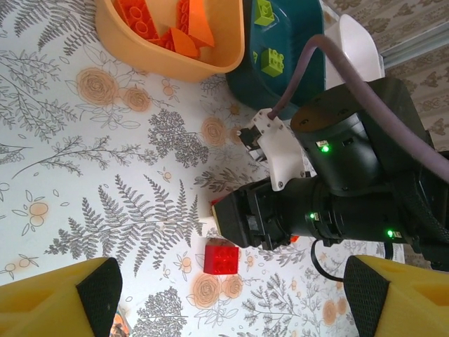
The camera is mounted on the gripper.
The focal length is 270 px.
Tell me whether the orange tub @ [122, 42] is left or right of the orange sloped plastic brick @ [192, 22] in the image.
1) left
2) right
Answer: 1) left
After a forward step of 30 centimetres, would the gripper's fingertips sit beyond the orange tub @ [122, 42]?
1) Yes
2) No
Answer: 1) Yes
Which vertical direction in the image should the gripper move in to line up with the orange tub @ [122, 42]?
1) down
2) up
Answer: 2) up
